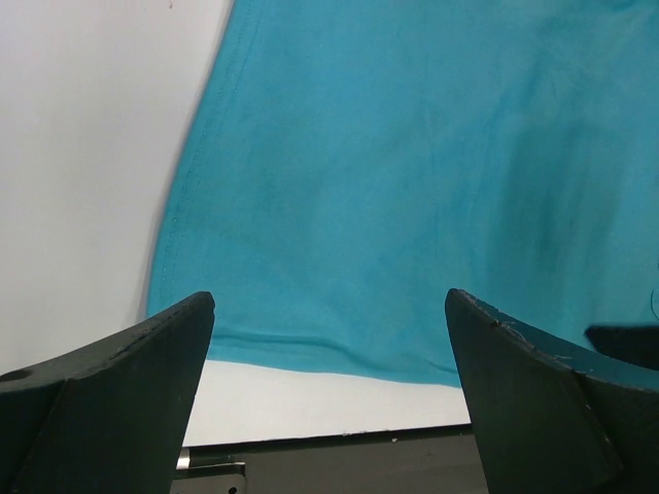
**The teal cloth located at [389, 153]: nearer than 40 centimeters to the end effector's fingertips? Return a boolean.**
True

